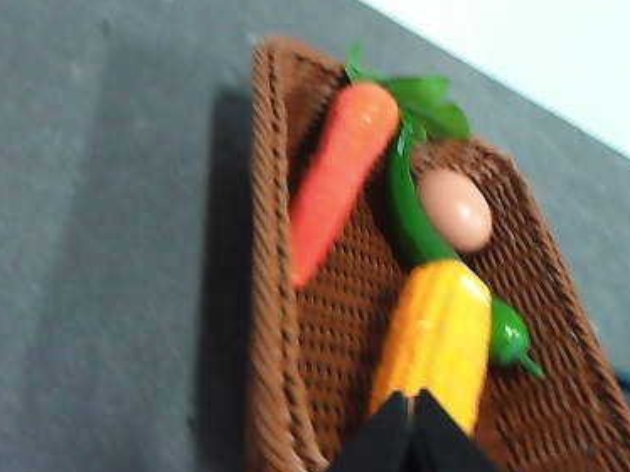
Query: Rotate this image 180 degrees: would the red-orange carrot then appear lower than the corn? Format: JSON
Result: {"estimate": "yes"}
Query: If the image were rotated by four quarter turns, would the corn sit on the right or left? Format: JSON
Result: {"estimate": "right"}
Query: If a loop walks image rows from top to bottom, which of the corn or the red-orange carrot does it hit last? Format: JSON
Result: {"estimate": "the corn"}
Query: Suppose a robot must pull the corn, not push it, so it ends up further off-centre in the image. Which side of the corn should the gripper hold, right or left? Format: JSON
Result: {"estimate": "right"}
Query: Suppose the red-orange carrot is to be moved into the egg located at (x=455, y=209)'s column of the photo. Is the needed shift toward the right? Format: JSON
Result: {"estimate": "yes"}
